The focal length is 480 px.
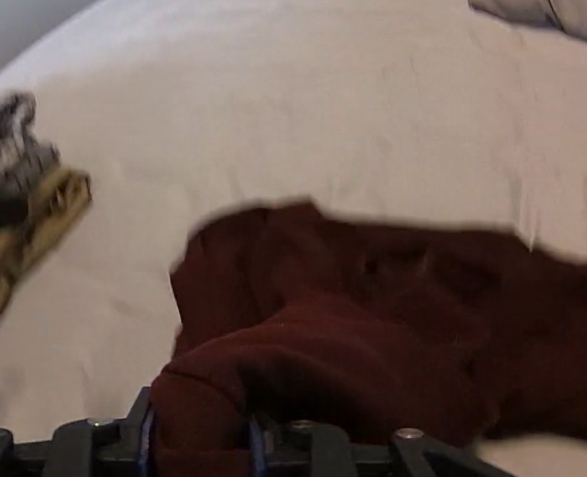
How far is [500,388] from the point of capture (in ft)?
0.738

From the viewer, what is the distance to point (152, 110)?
1.838 ft

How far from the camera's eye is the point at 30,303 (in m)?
0.365

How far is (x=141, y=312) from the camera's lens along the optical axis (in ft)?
1.120

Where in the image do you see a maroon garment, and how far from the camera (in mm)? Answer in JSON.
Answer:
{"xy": [406, 301], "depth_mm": 226}

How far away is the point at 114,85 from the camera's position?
64.5 centimetres

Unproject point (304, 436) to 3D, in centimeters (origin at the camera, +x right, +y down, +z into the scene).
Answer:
(0.3, 3.9, 9.3)

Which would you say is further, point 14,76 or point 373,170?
point 14,76

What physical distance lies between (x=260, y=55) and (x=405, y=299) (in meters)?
0.483

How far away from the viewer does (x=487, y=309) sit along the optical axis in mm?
242

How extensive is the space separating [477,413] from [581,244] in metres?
0.208

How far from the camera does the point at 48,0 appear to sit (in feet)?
5.464

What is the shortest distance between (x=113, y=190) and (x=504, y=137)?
376mm

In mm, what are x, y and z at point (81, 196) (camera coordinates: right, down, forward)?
(-198, -43, 435)

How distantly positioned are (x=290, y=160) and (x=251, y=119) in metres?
0.092

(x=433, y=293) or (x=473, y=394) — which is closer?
(x=473, y=394)

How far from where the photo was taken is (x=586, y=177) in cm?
37.3

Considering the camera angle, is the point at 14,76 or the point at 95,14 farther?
the point at 95,14
